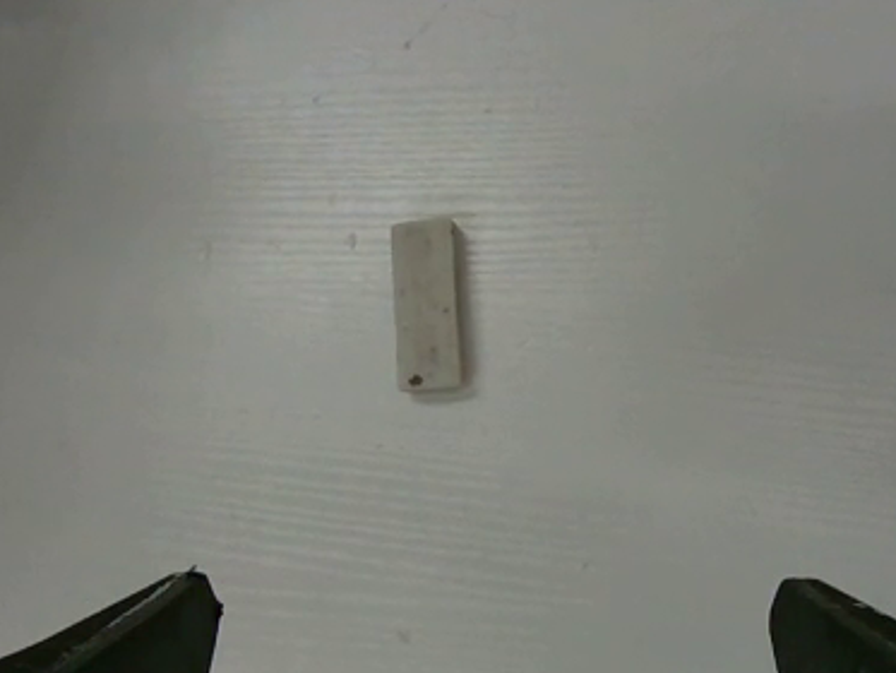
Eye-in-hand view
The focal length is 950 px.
the small whitish eraser near 428,313 long side: 2.1 inches
the small whitish eraser near 428,313 width, estimated: 0.8 inches
